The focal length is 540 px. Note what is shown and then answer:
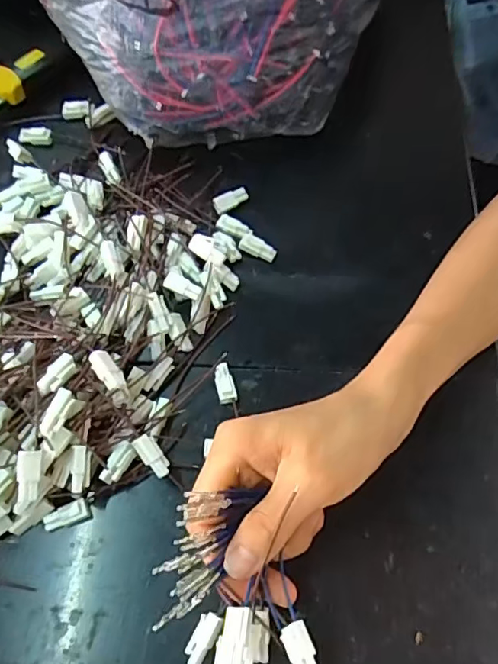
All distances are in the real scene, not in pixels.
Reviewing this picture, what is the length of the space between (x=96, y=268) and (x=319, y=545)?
22.8 cm

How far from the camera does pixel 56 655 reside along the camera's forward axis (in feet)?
0.847

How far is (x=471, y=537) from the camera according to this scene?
0.950 feet

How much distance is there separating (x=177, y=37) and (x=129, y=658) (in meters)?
0.369

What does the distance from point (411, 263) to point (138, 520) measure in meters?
0.248

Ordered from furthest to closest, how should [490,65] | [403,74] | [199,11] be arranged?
[490,65] > [403,74] > [199,11]

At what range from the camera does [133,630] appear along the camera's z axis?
10.35 inches

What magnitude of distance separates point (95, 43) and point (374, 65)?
33.4 cm

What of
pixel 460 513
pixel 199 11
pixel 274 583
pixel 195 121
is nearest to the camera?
pixel 274 583

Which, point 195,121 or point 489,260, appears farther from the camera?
point 195,121

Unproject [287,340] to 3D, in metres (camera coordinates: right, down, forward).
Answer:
(0.024, 0.006, 0.348)

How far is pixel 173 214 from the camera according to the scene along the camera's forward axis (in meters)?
0.386

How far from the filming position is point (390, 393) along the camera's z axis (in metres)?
0.265

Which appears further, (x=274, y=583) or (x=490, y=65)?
(x=490, y=65)

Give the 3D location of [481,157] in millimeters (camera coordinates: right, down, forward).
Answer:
(348, -257, 858)

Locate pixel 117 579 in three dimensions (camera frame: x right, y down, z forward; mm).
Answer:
(-71, 133, 276)

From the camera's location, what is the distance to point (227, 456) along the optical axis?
24.5cm

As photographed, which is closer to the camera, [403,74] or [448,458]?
[448,458]

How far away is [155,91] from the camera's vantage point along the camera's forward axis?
384 millimetres

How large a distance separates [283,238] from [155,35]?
0.150 m

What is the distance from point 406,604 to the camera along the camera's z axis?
27.3 centimetres

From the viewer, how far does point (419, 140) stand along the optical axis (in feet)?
2.322

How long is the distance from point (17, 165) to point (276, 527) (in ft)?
1.091
